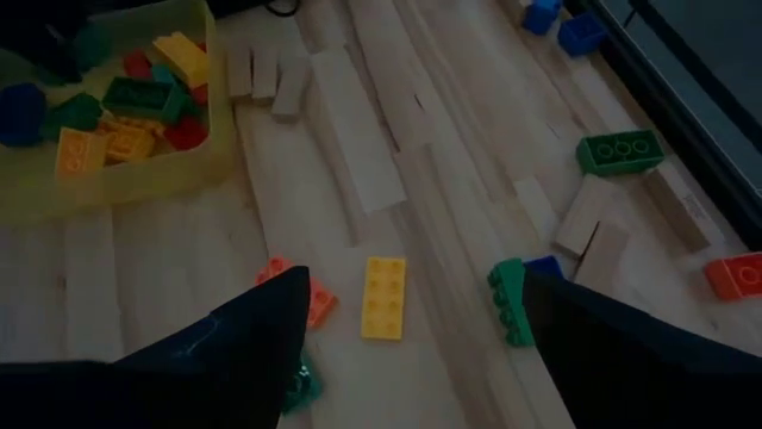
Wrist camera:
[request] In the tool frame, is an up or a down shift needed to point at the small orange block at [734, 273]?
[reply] Down.
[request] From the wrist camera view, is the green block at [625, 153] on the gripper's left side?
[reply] No.
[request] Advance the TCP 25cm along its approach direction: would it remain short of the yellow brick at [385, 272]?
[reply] No.
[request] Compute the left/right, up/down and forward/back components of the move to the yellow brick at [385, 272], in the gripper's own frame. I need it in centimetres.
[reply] Left by 1cm, down by 10cm, forward by 18cm.
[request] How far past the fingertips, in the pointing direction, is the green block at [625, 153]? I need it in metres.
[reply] Around 0.24m.
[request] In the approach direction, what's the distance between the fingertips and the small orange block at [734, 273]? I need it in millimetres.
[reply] Around 167mm.
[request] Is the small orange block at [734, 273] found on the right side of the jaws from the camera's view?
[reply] Yes.
